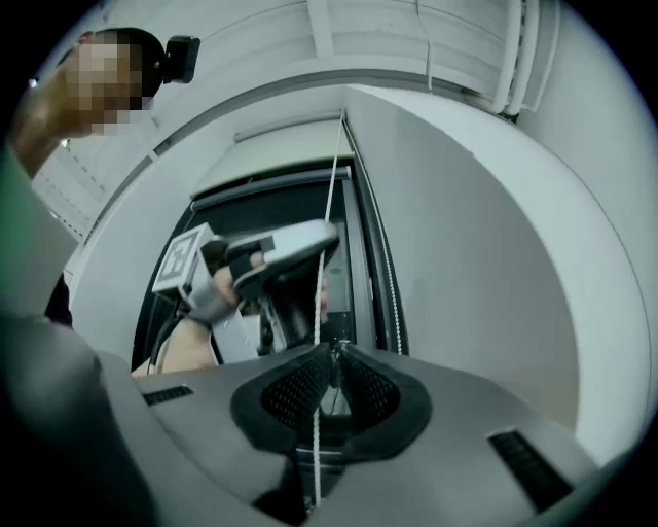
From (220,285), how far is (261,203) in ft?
1.43

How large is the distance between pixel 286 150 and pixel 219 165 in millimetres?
422

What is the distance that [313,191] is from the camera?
1.531 feet

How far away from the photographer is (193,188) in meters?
0.59

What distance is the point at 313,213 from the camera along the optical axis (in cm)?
42.1

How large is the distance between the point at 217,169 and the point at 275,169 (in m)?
0.42

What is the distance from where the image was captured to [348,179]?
18.45 inches

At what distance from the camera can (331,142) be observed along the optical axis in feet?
1.94

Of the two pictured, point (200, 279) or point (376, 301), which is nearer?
point (200, 279)

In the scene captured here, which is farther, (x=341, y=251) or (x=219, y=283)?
(x=341, y=251)

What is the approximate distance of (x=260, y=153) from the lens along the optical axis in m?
0.63

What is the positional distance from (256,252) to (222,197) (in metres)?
0.56

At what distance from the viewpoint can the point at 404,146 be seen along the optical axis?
0.17m

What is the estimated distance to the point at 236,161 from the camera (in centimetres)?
64.3

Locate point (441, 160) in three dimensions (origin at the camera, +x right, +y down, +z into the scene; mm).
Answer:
(100, -92, 106)

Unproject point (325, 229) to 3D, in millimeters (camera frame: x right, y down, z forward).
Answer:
(-4, -33, 147)

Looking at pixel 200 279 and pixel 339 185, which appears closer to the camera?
pixel 200 279
